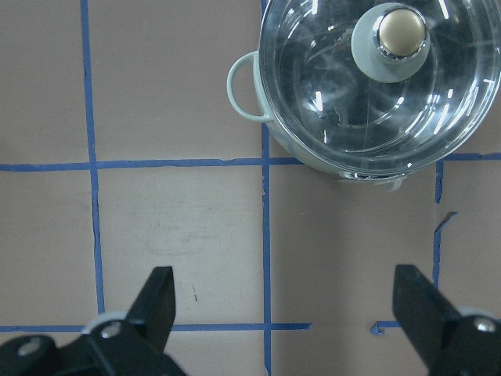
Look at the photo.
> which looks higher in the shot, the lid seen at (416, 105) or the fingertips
The lid seen at (416, 105)
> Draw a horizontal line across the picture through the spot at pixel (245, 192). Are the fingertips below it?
Yes
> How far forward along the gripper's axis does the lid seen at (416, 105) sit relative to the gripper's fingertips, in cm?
29.5 cm
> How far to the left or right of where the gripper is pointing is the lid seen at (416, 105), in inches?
Right 6.7 in
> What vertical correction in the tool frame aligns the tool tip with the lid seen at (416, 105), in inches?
Up 3.0 in
